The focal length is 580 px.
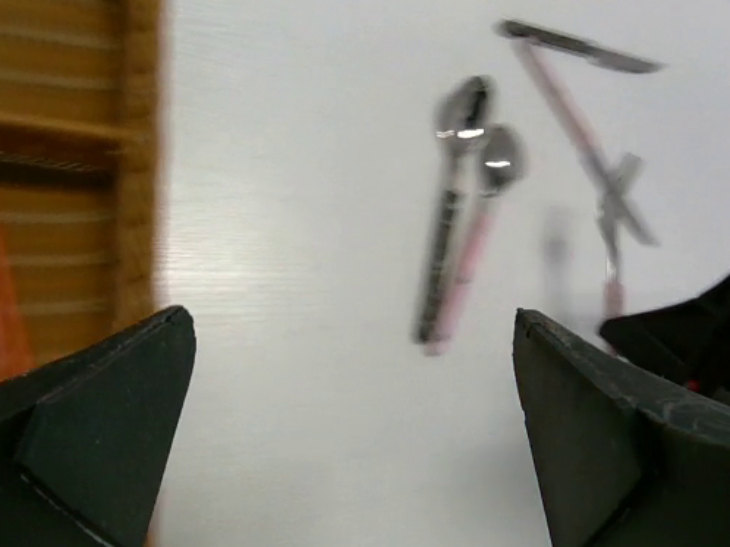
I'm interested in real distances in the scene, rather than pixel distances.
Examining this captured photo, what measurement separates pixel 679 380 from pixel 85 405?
352 millimetres

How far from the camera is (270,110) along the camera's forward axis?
37.8 centimetres

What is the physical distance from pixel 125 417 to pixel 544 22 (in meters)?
0.546

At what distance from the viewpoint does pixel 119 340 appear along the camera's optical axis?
0.117 meters

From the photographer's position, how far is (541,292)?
0.471 m

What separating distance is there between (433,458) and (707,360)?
0.595 ft

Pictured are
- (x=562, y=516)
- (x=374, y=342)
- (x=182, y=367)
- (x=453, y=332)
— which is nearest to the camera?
(x=562, y=516)

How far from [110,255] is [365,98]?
213mm

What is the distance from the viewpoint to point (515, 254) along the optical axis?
0.463 meters

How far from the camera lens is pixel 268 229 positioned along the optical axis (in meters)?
0.363

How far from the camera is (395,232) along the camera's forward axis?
0.410 metres

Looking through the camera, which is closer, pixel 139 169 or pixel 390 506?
pixel 139 169

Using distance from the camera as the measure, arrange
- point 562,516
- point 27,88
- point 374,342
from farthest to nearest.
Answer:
point 374,342 → point 27,88 → point 562,516

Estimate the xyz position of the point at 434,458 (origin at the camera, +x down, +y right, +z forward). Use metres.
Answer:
(0.125, 0.047, 0.394)

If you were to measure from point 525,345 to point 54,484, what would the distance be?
0.100 metres

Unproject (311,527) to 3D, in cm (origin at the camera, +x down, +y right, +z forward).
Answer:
(15.0, -3.2, 34.4)

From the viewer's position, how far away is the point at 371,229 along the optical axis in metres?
0.401

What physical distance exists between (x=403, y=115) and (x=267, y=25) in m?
0.117

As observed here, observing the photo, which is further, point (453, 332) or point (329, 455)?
point (453, 332)

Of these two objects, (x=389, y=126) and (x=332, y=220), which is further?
(x=389, y=126)

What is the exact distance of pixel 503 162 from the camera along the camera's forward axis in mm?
468

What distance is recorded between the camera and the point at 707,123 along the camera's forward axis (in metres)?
0.650

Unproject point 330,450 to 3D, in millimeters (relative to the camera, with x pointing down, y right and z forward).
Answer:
(109, -21, 358)
